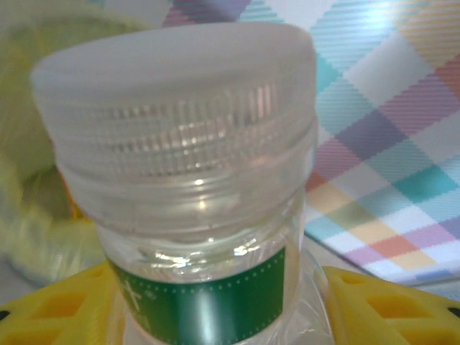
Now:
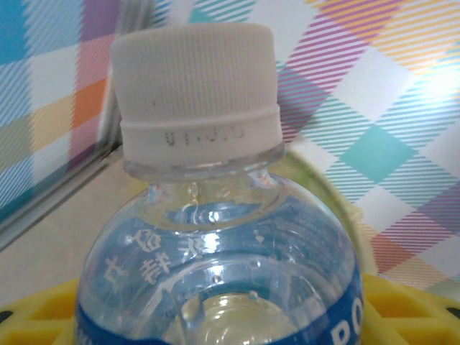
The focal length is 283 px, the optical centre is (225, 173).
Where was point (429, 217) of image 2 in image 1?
[344, 144]
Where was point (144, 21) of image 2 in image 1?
out of view
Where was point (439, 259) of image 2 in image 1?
[347, 184]
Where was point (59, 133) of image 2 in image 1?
out of view
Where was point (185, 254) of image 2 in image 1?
moved
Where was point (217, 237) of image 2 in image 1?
moved
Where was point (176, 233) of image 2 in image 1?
moved
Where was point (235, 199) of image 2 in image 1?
moved
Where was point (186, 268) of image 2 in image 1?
moved
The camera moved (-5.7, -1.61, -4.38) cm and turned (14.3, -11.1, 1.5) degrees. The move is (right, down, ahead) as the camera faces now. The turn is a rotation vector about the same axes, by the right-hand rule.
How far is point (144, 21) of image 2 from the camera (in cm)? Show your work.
In image 1: out of view, so can't triangulate
Depth by eye: about 47.1 cm
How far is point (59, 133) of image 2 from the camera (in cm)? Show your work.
In image 1: out of view, so can't triangulate
Depth by eye: about 49.2 cm
